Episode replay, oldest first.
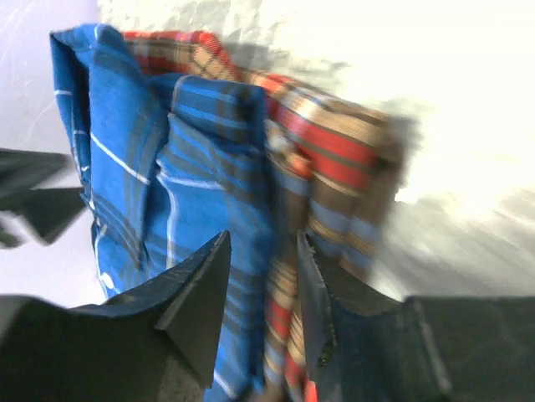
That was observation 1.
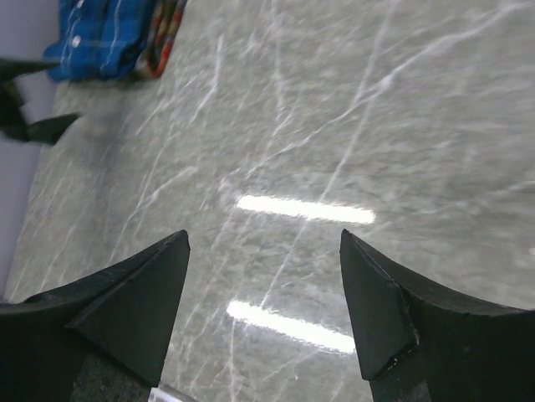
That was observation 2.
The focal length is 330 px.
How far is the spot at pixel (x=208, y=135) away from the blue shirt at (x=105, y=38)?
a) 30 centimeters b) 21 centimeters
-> a
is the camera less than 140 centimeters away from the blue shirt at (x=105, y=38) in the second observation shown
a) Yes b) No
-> a
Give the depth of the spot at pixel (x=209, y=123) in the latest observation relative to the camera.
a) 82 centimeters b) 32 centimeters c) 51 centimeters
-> c
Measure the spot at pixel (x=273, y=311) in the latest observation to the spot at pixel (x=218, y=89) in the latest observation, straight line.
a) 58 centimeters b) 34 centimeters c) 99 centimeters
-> b
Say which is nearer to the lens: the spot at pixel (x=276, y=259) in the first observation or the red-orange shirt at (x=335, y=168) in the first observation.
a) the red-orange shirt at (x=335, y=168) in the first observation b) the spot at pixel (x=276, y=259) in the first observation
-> a
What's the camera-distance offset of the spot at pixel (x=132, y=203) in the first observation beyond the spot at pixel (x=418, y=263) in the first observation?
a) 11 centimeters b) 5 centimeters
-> b
